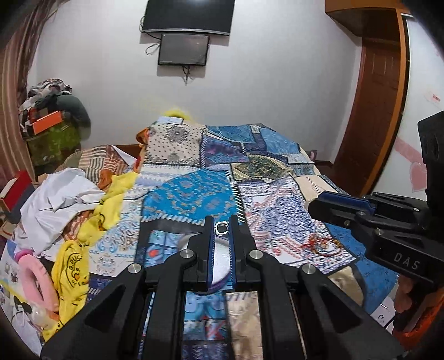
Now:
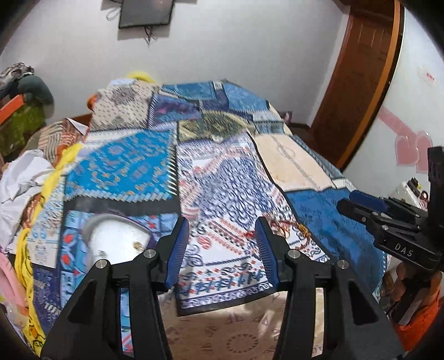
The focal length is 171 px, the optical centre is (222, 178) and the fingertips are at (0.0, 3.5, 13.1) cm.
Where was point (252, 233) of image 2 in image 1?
[304, 246]
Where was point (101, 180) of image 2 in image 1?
[181, 208]
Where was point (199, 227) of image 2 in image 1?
[272, 242]
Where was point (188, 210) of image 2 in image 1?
[256, 233]
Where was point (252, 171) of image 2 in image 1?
[300, 205]
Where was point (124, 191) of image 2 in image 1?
[202, 218]
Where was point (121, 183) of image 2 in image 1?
[198, 211]
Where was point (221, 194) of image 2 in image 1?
[282, 221]
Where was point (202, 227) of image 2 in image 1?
[274, 242]
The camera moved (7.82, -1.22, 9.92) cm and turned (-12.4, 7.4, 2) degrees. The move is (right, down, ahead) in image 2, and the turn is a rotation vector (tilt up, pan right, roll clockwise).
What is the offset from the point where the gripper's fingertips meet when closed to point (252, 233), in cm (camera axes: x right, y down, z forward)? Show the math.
In image 1: (304, 246)
Lens distortion: too large to triangulate
Estimated depth ≈ 19.7 cm
Right of the camera ≈ 3.6 cm
Down from the camera ≈ 6.6 cm
From the fingertips = (right, down, depth) − fingertips = (3.6, 6.6, 19.7) − (0.0, 3.5, 13.1) = (3.6, 3.1, 6.6) cm
Would the fingertips close on that exact spot? no
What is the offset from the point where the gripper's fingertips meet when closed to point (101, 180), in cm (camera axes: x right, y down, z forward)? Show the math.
In image 1: (181, 208)
Lens distortion: too large to triangulate
Estimated depth ≈ 24.1 cm
Right of the camera ≈ -20.8 cm
Down from the camera ≈ 0.3 cm
From the fingertips = (right, down, depth) − fingertips = (-20.8, 0.3, 24.1) − (0.0, 3.5, 13.1) = (-20.8, -3.2, 11.0) cm
Would the fingertips close on that exact spot? no
